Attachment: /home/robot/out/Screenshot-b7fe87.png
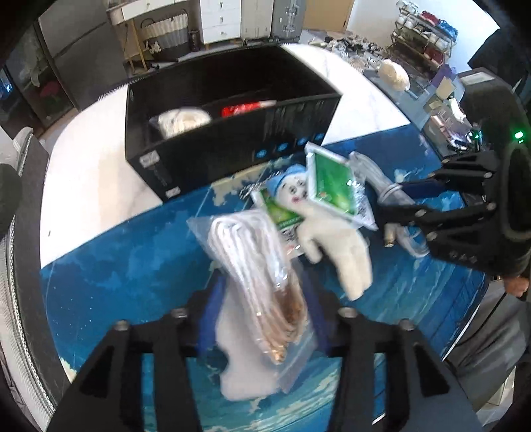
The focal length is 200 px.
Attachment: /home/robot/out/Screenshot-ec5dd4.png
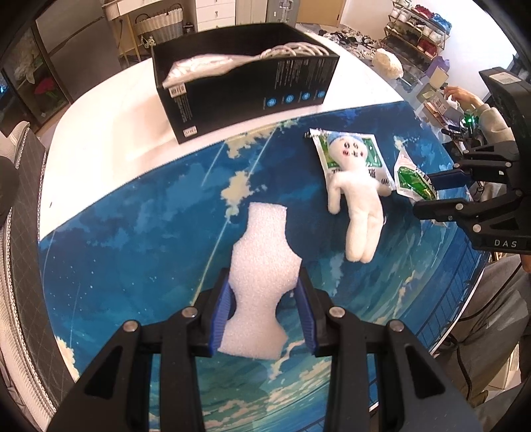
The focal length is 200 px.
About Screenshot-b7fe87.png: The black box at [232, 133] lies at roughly 5 inches from the camera.
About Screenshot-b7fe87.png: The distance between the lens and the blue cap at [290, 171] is 6 inches.
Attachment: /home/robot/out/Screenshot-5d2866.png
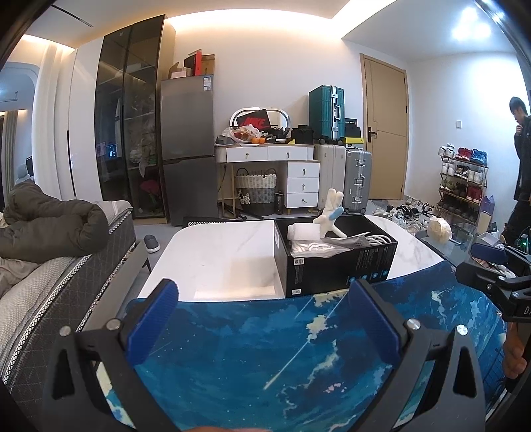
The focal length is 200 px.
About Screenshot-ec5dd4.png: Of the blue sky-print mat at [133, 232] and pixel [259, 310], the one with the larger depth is the blue sky-print mat at [133, 232].
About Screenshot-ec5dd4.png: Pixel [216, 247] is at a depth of 6 inches.
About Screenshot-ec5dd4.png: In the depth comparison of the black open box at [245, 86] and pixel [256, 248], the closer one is pixel [256, 248].
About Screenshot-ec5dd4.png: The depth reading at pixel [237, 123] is 7 inches.
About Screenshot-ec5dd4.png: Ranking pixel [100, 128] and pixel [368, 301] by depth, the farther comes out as pixel [100, 128].
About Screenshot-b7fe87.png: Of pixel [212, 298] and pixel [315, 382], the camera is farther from pixel [315, 382].
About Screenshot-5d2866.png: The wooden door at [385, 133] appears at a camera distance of 89 inches.
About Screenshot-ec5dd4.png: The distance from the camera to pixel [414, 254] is 6 inches.
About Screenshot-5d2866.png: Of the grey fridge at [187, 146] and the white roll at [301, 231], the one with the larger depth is the grey fridge.
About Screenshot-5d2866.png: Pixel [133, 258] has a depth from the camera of 38 inches.
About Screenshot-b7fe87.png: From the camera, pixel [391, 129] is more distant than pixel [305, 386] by 4 inches.
